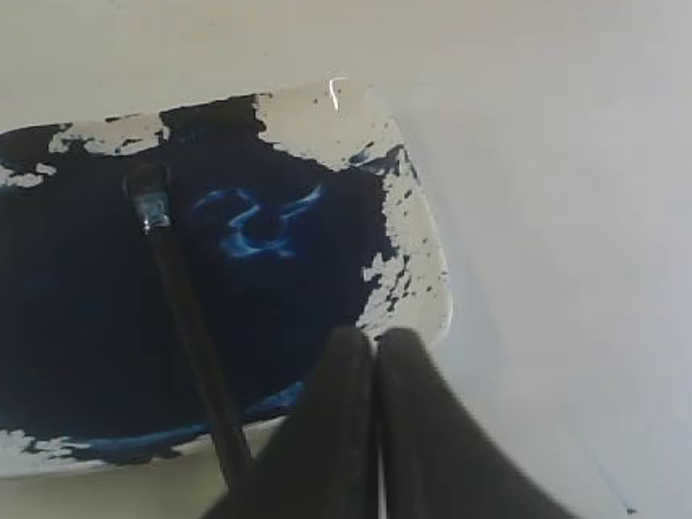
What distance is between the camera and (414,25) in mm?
558

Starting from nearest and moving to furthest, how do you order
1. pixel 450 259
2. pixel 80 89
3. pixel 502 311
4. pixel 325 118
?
pixel 502 311, pixel 450 259, pixel 325 118, pixel 80 89

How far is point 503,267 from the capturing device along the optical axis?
36.2 centimetres

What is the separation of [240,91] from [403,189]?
0.18m

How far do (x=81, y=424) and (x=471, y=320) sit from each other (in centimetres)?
16.2

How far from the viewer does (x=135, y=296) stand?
1.224ft

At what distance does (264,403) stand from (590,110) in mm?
257

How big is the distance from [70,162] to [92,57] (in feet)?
0.54

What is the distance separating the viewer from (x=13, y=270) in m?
0.40

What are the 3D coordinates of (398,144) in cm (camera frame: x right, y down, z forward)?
(2.7, -5.9, 40.7)

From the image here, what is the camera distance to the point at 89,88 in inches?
21.46

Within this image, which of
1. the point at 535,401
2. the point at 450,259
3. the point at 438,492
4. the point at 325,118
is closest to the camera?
the point at 438,492

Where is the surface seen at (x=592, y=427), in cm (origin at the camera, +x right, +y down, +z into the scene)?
(8.9, 6.0, 29.6)

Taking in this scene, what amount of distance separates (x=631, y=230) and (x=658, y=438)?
0.371 feet

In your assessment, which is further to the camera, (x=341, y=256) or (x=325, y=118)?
(x=325, y=118)

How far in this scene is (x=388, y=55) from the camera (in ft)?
1.73

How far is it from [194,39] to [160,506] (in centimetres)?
38.4

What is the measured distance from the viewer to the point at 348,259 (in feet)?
1.22

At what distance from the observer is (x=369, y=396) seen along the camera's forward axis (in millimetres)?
100

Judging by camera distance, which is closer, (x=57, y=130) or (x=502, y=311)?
(x=502, y=311)

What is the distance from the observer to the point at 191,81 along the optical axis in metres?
0.54

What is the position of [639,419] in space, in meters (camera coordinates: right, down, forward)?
(0.106, 0.057, 0.296)

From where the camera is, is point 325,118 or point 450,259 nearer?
point 450,259
